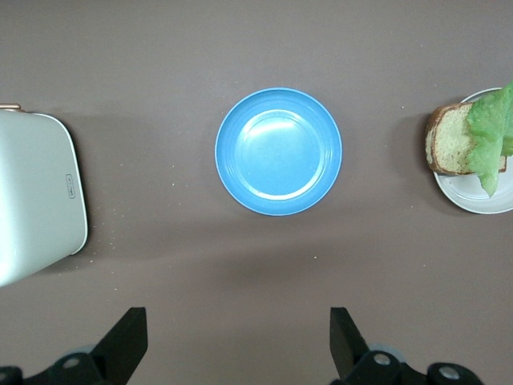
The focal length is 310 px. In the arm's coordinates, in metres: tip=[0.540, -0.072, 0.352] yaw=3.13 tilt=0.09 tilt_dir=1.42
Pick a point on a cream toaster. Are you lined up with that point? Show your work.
Cream toaster: at (36, 201)
Where the gripper would land: (255, 197)
Offset right in the image ≈ -0.281 m
Offset up in the image ≈ 0.019 m
Image right, in the arm's axes = (cos(yaw), sin(yaw)) = (cos(3.13), sin(3.13)) = (-1.000, 0.012)
Image up, in the arm's axes = (-sin(yaw), cos(yaw)) = (-0.012, -1.000)
Move = offset right × image right + offset up × image up = -0.281 × (-1.000, 0.012) + 0.019 × (-0.012, -1.000) = (0.281, -0.022) m
Goal = tip + move = (0.540, -0.072) + (0.281, -0.022) = (0.821, -0.094) m
Distance to move = √(0.281² + (-0.022)²) = 0.282 m
Lined up (within 0.02 m)? 0.282 ≥ 0.02, so no
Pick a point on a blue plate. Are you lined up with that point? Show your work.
Blue plate: at (279, 151)
Where the gripper would land: (255, 197)
Offset right in the image ≈ 0.039 m
Offset up in the image ≈ 0.073 m
Image right, in the arm's axes = (cos(yaw), sin(yaw)) = (cos(3.13), sin(3.13)) = (-1.000, 0.012)
Image up, in the arm's axes = (-sin(yaw), cos(yaw)) = (-0.012, -1.000)
Move = offset right × image right + offset up × image up = 0.039 × (-1.000, 0.012) + 0.073 × (-0.012, -1.000) = (-0.040, -0.073) m
Goal = tip + move = (0.540, -0.072) + (-0.040, -0.073) = (0.500, -0.145) m
Distance to move = √((-0.040)² + (-0.073)²) = 0.083 m
Lined up (within 0.02 m)? 0.083 ≥ 0.02, so no
